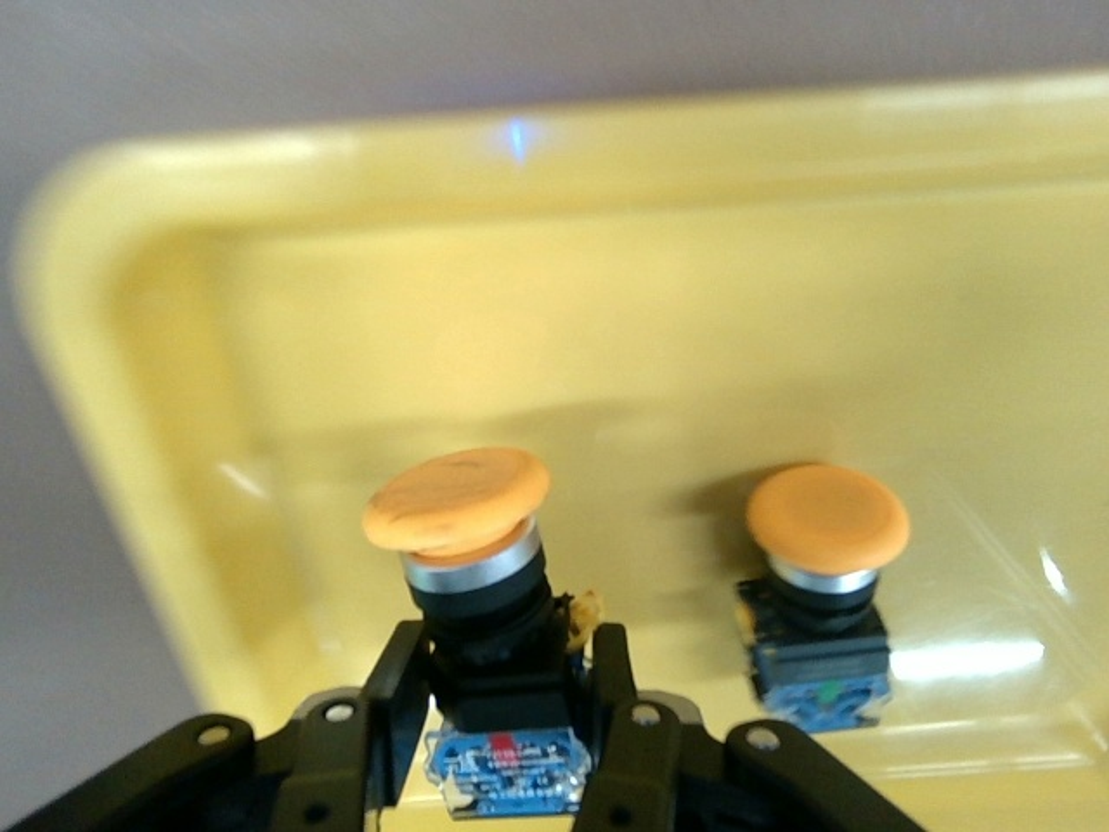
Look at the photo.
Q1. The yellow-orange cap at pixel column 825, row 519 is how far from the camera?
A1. 178 mm

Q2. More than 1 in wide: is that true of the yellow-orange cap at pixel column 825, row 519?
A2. Yep

